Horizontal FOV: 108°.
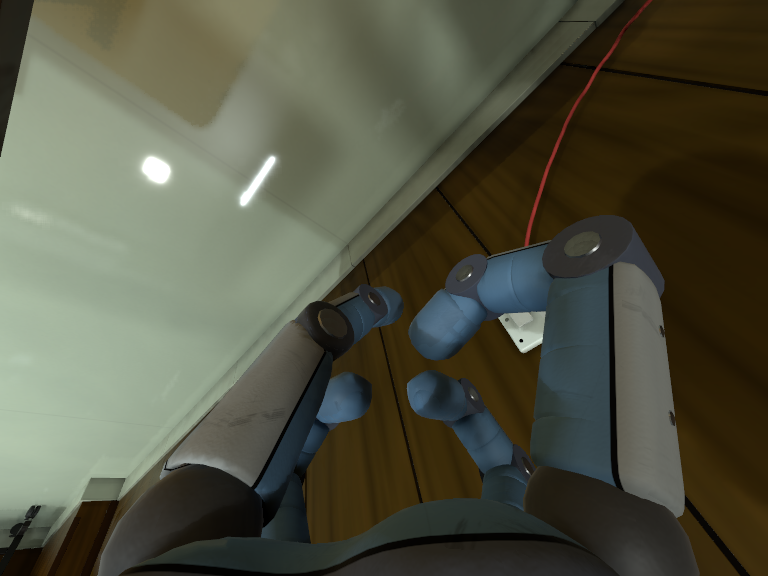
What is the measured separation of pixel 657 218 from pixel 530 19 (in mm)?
474

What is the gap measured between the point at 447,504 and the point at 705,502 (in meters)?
0.300

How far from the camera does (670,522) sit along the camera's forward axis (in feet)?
0.113

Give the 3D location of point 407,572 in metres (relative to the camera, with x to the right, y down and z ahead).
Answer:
(0.002, 0.024, 0.024)

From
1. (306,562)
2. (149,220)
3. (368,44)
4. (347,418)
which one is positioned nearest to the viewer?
(306,562)

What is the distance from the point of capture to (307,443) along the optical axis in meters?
0.116

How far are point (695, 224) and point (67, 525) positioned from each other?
7.995 ft

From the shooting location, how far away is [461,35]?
19.88 inches

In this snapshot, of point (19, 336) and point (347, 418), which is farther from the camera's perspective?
point (19, 336)

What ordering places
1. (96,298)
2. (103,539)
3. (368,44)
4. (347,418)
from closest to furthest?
(347,418) < (368,44) < (96,298) < (103,539)

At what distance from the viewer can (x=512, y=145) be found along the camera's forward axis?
48.2cm

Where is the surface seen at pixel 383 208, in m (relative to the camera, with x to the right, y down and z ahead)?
(-0.001, -0.198, 0.695)

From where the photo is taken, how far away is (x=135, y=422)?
44.67 inches

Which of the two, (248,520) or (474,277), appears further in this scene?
(474,277)

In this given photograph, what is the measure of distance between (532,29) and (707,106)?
1.215ft

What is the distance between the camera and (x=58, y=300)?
27.63 inches

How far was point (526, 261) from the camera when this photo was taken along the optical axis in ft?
0.233

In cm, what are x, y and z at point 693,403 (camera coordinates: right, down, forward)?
(24.2, 9.0, 21.8)

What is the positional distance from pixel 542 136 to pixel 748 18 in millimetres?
209

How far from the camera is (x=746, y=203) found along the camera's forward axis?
0.244m

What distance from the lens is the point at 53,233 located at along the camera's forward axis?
59.4 cm

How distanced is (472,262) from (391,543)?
3.02 inches
